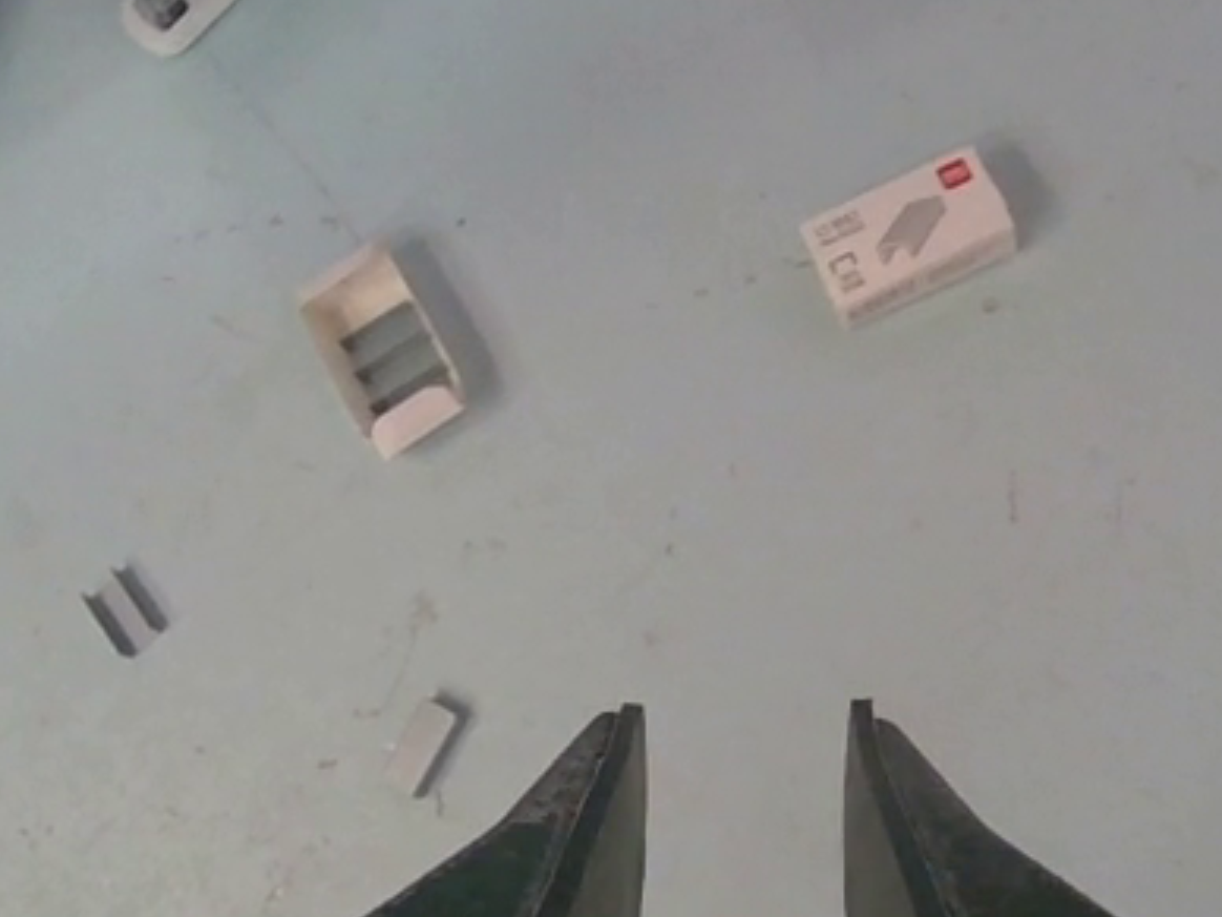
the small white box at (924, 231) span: 5.4 centimeters
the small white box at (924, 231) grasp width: 3.3 centimeters
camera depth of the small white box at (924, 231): 38.0 centimeters
